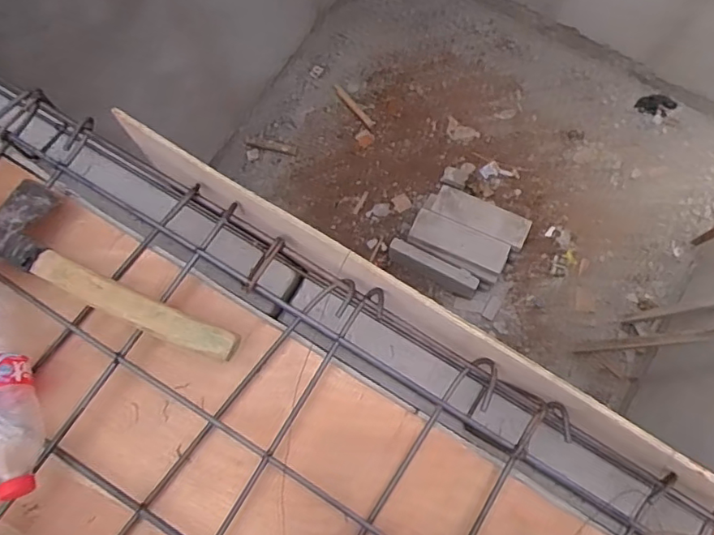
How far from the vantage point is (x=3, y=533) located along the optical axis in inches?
23.62

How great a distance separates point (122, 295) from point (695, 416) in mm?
2676

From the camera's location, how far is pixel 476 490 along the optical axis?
589mm

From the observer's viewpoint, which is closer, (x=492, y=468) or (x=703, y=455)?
(x=492, y=468)

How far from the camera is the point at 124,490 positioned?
601 mm

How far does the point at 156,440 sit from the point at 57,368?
0.484 feet

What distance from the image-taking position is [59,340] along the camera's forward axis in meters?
0.651

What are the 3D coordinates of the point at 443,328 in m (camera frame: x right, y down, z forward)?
(0.096, 0.068, 0.608)

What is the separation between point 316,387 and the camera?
62.0cm

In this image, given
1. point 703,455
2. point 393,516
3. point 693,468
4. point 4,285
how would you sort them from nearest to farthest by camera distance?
1. point 693,468
2. point 393,516
3. point 4,285
4. point 703,455

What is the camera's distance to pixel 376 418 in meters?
0.611

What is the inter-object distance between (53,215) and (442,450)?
0.530 m

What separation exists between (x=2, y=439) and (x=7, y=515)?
9.8 cm

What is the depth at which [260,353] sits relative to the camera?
644 mm

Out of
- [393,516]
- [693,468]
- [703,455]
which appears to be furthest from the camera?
[703,455]

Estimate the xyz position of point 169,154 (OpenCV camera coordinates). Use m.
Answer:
(-0.210, -0.127, 0.625)

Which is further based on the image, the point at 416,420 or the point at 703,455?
the point at 703,455

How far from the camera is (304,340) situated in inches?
25.17

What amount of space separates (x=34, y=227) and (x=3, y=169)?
151mm

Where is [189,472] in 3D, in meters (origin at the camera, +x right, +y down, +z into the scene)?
(-0.183, 0.224, 0.609)

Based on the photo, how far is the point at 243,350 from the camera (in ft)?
2.096

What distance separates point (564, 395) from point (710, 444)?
90.09 inches

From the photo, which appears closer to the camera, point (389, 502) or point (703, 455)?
point (389, 502)
